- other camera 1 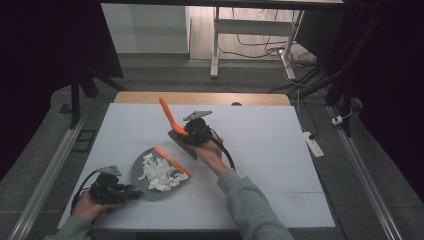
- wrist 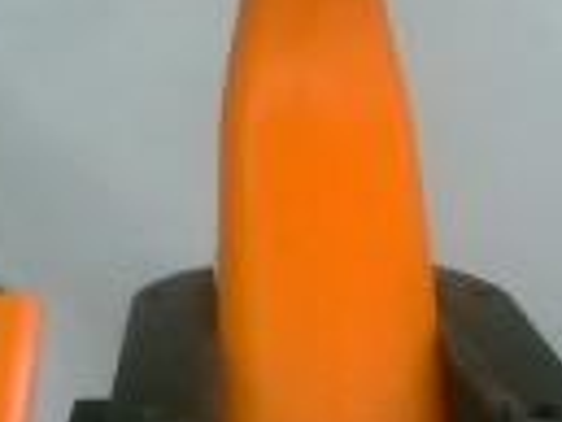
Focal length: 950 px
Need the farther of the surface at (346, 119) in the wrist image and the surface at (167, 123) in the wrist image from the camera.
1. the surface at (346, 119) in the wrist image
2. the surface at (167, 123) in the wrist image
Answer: 2. the surface at (167, 123) in the wrist image
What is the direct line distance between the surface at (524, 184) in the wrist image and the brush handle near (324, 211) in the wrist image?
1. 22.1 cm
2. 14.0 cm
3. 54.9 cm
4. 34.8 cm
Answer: 2. 14.0 cm
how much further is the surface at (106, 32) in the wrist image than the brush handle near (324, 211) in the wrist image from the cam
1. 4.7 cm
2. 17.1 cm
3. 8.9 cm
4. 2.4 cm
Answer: 2. 17.1 cm
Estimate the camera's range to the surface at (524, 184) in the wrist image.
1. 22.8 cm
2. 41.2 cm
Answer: 1. 22.8 cm
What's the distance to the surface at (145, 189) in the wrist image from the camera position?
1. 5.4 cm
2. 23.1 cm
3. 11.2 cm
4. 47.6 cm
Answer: 2. 23.1 cm
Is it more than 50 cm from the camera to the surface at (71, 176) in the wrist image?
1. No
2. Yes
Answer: 1. No
